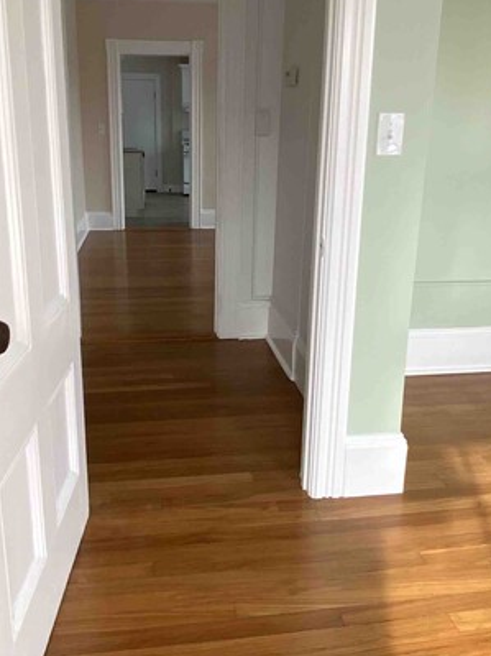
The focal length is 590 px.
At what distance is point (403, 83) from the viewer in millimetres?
1740

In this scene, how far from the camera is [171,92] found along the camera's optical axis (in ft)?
35.6

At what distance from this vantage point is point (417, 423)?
2.69 meters

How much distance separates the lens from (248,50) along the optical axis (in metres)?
3.06

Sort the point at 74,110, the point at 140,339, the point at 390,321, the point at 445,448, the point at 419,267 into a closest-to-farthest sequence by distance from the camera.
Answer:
the point at 390,321, the point at 445,448, the point at 419,267, the point at 140,339, the point at 74,110

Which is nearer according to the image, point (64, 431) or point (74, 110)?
point (64, 431)

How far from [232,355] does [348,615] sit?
1807 mm

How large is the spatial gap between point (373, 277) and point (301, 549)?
35.7 inches

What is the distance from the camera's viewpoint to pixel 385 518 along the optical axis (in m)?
2.10

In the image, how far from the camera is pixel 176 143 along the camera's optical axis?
11.0m

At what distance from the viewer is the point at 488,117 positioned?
9.29 ft

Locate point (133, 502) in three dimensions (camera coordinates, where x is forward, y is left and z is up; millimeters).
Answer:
(2138, 400, -599)

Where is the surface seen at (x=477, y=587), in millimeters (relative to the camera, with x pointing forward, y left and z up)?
(1823, -674, -745)

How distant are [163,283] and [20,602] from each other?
3.48 m

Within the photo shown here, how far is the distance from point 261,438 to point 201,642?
1023 mm

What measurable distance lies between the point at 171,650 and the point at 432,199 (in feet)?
7.47

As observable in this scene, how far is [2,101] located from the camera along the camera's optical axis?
111cm

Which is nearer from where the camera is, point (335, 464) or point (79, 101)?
point (335, 464)

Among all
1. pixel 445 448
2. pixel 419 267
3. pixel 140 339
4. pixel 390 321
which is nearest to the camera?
pixel 390 321

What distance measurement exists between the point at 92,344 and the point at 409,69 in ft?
7.88

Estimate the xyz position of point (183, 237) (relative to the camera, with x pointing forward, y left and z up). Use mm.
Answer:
(6383, 699, 1031)

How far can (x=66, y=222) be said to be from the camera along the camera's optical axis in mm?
1652

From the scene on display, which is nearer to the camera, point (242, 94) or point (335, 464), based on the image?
point (335, 464)
